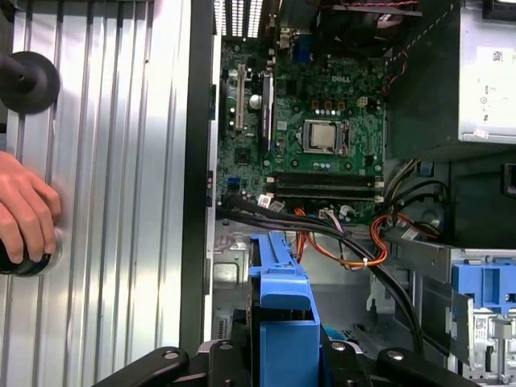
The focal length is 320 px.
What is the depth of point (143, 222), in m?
0.44
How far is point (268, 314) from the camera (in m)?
0.12
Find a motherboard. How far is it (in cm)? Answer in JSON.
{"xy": [301, 120], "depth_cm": 43.8}
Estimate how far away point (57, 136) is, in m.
0.43
